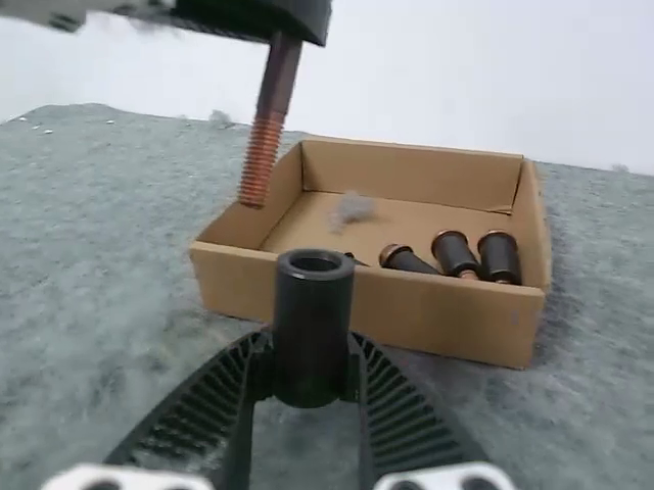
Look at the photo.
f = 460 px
Question: What's the straight distance from the black sleeve at <312, 311> over to the point at <173, 164>? In cm, please. Digits only.
Answer: 36.6

Question: What depth does the camera see the point at <104, 131> at? In cm, please. Digits only.
Answer: 53.8

Question: Estimate the distance from the camera to the black sleeve at <312, 311>. In cm, please. Digits only.
Answer: 10.8

